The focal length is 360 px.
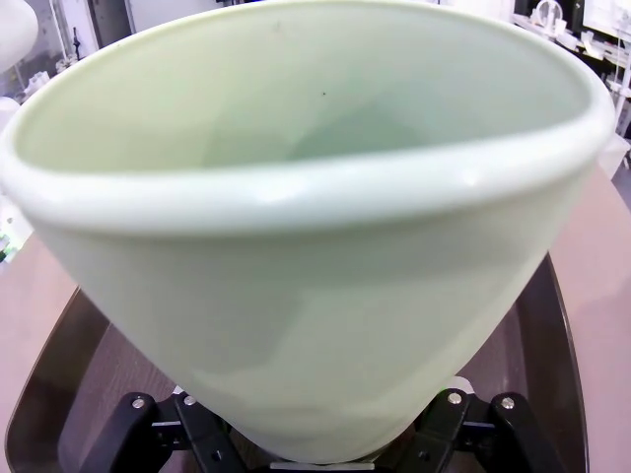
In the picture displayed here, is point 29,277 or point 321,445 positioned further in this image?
point 29,277

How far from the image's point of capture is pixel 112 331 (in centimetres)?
19.3

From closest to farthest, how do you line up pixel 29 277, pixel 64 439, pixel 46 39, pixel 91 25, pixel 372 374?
pixel 372 374, pixel 64 439, pixel 29 277, pixel 46 39, pixel 91 25

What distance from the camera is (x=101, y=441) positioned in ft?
0.23

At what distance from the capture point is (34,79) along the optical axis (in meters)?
1.89

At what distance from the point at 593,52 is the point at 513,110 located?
2.44 meters

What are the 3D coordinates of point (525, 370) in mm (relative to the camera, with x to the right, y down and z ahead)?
(108, 66, 159)

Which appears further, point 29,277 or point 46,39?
point 46,39

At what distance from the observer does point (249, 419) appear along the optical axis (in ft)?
0.25

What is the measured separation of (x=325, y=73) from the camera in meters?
0.12

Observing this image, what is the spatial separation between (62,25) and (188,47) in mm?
3819

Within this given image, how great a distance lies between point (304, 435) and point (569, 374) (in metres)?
0.14

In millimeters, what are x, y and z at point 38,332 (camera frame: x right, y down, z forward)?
(-205, 64, 198)

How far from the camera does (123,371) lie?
0.17m

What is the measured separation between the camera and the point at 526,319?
0.18m

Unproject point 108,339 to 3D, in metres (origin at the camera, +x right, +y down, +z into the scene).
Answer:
(-0.130, 0.058, 0.189)

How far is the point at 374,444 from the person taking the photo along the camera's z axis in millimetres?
94

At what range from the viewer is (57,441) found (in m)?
0.14

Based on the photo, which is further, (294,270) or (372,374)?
(372,374)

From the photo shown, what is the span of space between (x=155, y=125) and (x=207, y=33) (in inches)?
1.41

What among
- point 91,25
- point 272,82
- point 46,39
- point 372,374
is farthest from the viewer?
point 91,25

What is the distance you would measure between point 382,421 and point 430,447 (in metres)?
0.01

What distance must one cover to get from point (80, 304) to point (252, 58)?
0.588 feet
